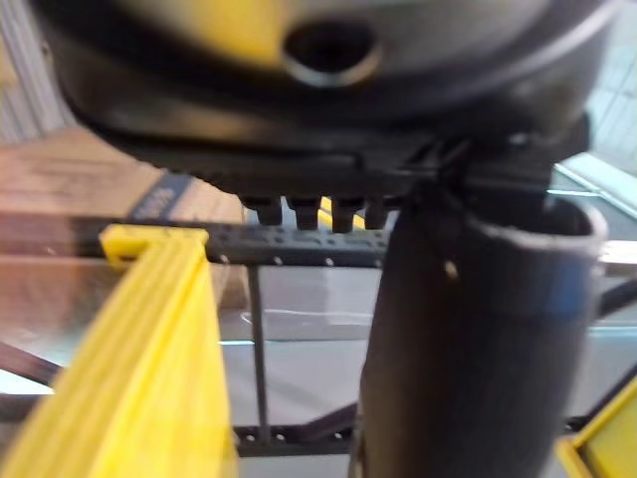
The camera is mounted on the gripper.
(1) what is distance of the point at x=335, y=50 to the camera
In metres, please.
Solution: Estimated at 0.042 metres.
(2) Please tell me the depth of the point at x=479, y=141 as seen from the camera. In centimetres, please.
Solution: Maybe 5.1 centimetres.
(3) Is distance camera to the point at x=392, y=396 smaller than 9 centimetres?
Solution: yes
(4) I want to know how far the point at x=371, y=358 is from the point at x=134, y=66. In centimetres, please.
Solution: About 7.3 centimetres, straight-line.
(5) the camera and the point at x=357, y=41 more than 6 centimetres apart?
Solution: no
